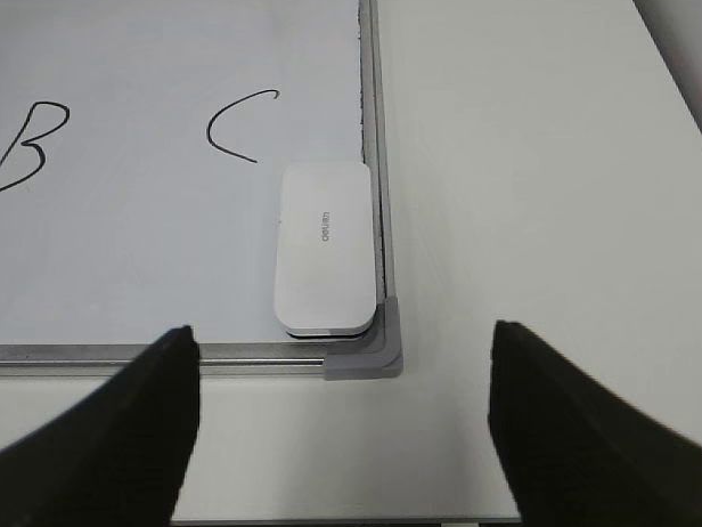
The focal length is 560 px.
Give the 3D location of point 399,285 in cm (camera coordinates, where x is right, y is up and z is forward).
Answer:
(3.2, -1.5, 36.8)

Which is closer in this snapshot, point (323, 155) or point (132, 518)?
point (132, 518)

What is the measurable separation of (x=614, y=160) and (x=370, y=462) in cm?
28.9

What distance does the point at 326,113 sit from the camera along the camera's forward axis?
17.87 inches

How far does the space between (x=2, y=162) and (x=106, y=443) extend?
1.426 feet

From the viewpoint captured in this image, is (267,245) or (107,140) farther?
(107,140)

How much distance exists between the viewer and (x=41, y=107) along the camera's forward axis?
0.462 meters

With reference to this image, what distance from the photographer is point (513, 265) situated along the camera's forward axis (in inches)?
14.81

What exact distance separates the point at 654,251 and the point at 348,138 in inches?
9.14

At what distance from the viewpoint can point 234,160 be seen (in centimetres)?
42.7

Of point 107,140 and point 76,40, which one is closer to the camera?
point 107,140

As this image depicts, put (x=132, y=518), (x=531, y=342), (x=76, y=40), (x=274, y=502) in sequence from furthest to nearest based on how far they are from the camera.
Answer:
1. (x=76, y=40)
2. (x=274, y=502)
3. (x=531, y=342)
4. (x=132, y=518)

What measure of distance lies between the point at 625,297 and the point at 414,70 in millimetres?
257

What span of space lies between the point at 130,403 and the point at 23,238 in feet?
1.185

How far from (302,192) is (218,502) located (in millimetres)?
191

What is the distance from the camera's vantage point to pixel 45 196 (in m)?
0.410

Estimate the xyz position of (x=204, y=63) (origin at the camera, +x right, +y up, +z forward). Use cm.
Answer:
(-13.0, 17.7, 49.1)

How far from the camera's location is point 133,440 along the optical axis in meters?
0.087

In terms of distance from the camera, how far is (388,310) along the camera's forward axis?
34.2 centimetres

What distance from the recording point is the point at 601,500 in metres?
0.076

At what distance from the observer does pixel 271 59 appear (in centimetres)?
49.1

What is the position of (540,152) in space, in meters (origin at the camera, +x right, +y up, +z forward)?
(0.146, 0.086, 0.431)

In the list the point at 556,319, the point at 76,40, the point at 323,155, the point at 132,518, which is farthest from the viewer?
the point at 76,40
